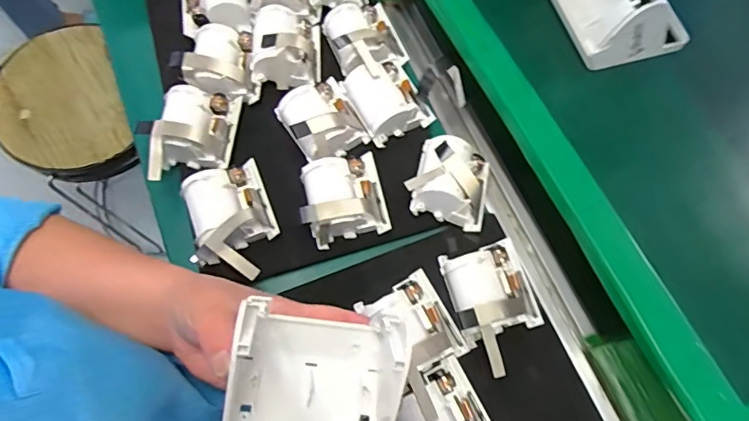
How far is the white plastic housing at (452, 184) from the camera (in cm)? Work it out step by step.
Opposite edges: (450, 134), (450, 223)
True size: about 8.2 cm
Apparent size = 223 - 134 = 89 px
Focal length: about 480 px
Depth = focal length * true size / apparent size = 480 * 8.2 / 89 = 44.2 cm
